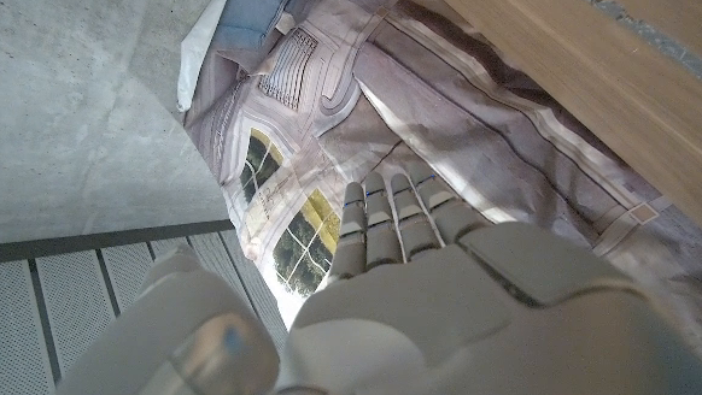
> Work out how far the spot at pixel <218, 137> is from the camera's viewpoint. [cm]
It's about 90.6 centimeters away.
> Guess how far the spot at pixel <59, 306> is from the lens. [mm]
It's 1097 millimeters away.
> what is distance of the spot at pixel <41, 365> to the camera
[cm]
The spot at pixel <41, 365> sits about 98.8 centimeters away.
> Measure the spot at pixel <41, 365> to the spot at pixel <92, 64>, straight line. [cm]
Estimated: 100.9 centimeters.
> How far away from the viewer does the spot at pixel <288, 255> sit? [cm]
Approximately 67.9 centimeters.
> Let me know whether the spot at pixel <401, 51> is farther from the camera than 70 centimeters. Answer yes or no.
no
